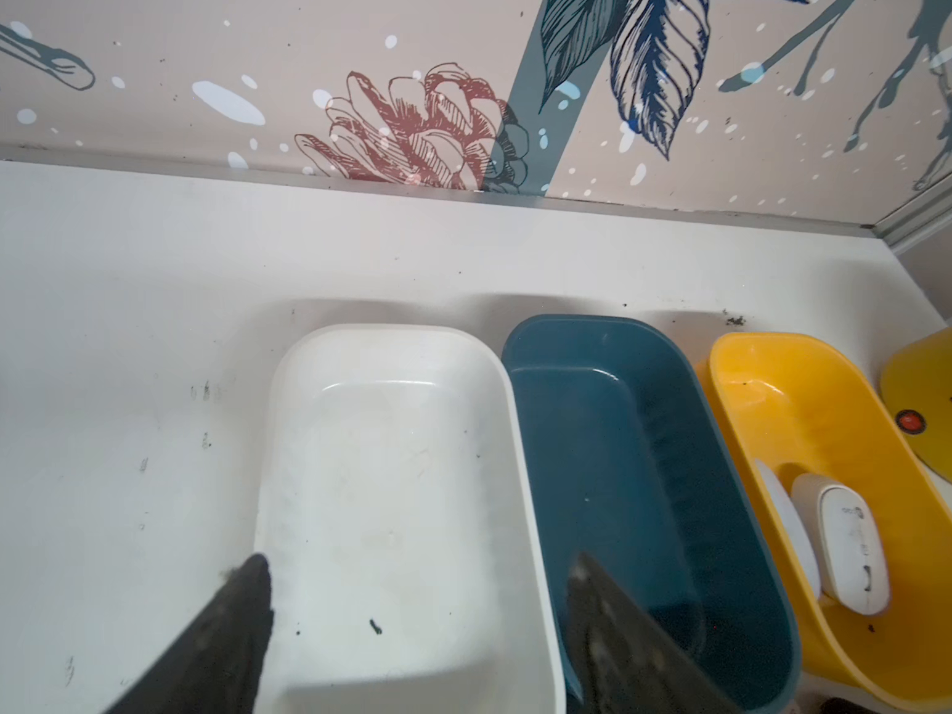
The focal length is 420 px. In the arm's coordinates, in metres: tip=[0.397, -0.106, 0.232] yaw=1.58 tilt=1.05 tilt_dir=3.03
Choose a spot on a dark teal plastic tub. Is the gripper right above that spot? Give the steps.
Dark teal plastic tub: at (635, 481)
Spot straight below the gripper: (348, 603)
Gap right in the image ≈ 0.229 m
Gap up in the image ≈ 0.082 m
Image right, in the arm's axes = (cos(yaw), sin(yaw)) = (cos(1.58), sin(1.58)) = (-0.009, 1.000)
Image up, in the arm's axes = (-sin(yaw), cos(yaw)) = (-1.000, -0.009)
Move = gap right × image right + gap up × image up = 0.229 × (-0.009, 1.000) + 0.082 × (-1.000, -0.009) = (-0.084, 0.228) m
Target = tip + move = (0.397, -0.106) + (-0.084, 0.228) = (0.313, 0.122) m
Length of the move = √((-0.084)² + 0.228²) = 0.243 m
Lined up (within 0.02 m)? 0.243 ≥ 0.02, so no
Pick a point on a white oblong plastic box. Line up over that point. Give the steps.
White oblong plastic box: at (397, 537)
Spot straight below the gripper: (348, 603)
Gap right in the image ≈ 0.030 m
Gap up in the image ≈ 0.037 m
Image right, in the arm's axes = (cos(yaw), sin(yaw)) = (cos(1.58), sin(1.58)) = (-0.009, 1.000)
Image up, in the arm's axes = (-sin(yaw), cos(yaw)) = (-1.000, -0.009)
Move = gap right × image right + gap up × image up = 0.030 × (-0.009, 1.000) + 0.037 × (-1.000, -0.009) = (-0.037, 0.030) m
Target = tip + move = (0.397, -0.106) + (-0.037, 0.030) = (0.360, -0.076) m
Length of the move = √((-0.037)² + 0.030²) = 0.048 m
Lined up already (within 0.02 m)? 0.048 ≥ 0.02, so no
